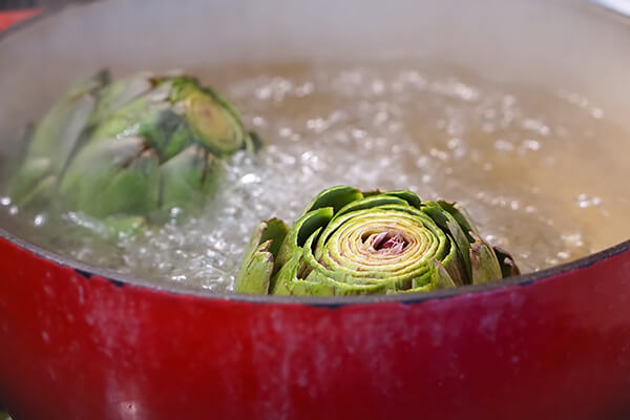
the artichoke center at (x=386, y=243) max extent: 1.6 cm
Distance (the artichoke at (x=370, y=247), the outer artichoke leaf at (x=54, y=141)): 19.8 cm
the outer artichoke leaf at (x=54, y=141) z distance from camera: 54.8 cm
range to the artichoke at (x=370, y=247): 41.7 cm
